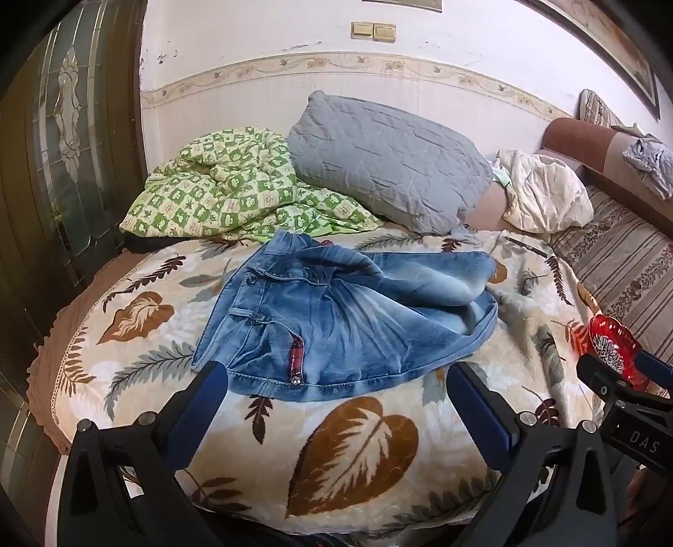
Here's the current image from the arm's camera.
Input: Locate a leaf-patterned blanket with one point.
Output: (358,442)
